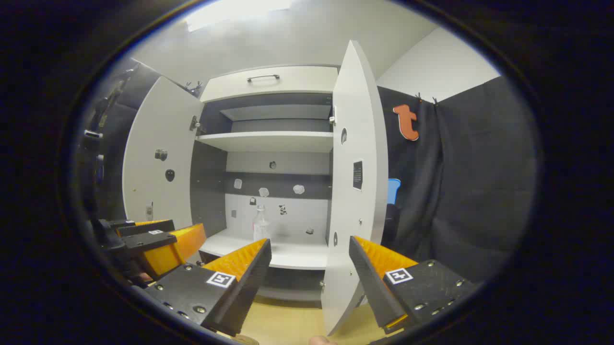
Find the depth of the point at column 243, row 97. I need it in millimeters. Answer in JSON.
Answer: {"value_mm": 440}
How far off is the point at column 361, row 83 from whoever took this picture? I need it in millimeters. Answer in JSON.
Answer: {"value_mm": 178}
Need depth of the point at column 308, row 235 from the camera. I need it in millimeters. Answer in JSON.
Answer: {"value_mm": 747}
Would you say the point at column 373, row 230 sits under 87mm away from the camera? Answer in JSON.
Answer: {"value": false}
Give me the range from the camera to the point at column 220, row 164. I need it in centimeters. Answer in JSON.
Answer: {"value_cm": 65}
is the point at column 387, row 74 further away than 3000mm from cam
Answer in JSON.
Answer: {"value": false}
